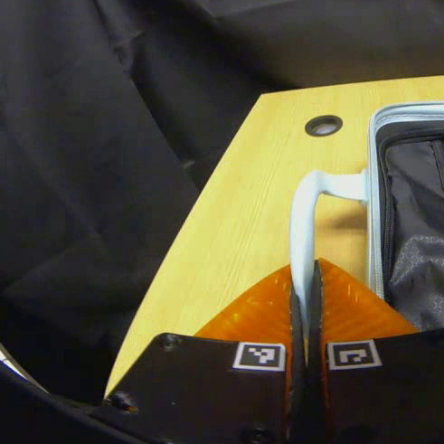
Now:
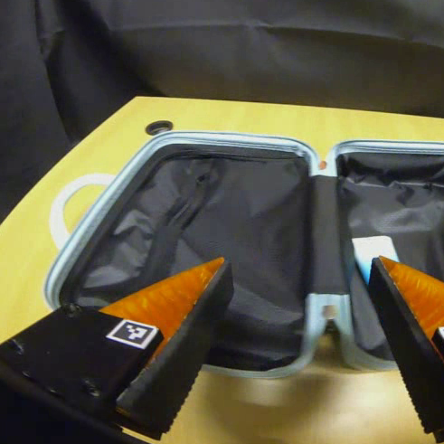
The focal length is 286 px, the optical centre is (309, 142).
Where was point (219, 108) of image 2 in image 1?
[387, 90]
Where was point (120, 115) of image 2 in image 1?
[256, 119]
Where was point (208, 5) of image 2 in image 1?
out of view
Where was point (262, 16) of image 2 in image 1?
out of view
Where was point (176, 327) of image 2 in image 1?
on the gripper
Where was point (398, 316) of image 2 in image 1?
on the gripper
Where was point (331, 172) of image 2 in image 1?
out of view
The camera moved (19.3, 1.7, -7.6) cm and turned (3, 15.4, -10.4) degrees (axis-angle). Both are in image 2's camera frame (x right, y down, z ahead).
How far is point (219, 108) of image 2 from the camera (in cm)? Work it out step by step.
Match in image 1: (387, 90)
Lens distortion: too large to triangulate
Depth ~ 54.1 cm
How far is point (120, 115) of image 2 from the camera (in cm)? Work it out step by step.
Match in image 1: (256, 119)
Lens distortion: too large to triangulate
Depth ~ 48.4 cm
